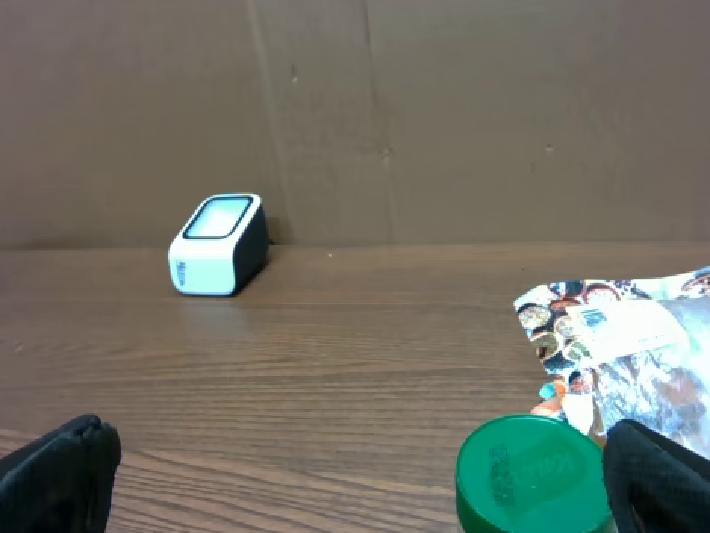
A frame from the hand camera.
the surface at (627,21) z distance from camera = 48.4 cm
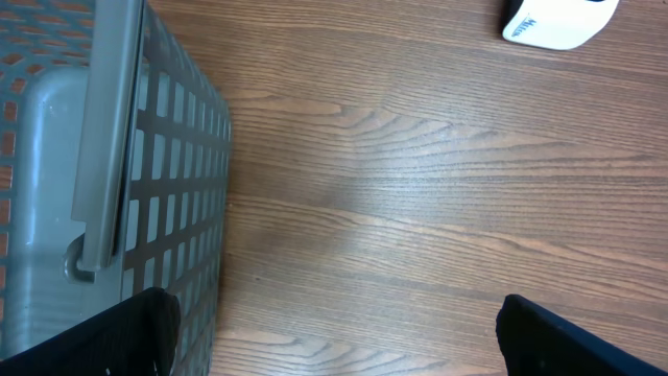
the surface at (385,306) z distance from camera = 41.4 cm
